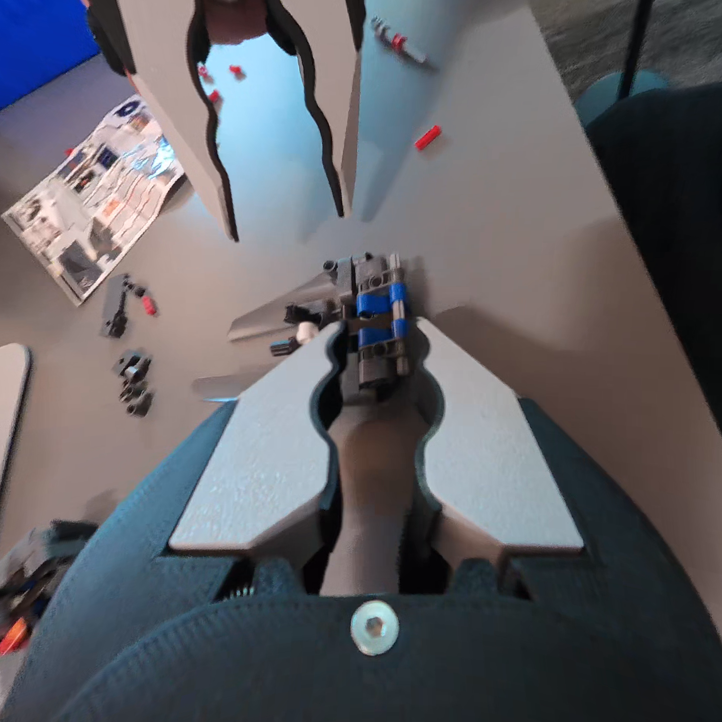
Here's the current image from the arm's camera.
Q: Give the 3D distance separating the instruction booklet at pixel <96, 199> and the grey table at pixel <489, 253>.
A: Around 323mm.
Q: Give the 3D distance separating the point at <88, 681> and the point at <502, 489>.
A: Around 66mm.
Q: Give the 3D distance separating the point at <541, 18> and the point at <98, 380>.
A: Around 1617mm.
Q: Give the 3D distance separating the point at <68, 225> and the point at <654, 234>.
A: Around 452mm.
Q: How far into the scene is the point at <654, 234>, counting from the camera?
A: Around 258mm.
